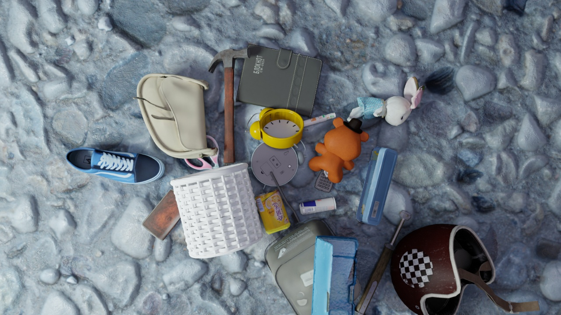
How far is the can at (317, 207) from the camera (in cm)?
106.3
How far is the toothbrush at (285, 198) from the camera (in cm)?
104.4
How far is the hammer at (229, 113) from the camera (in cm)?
106.2
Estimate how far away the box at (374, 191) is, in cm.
107.3
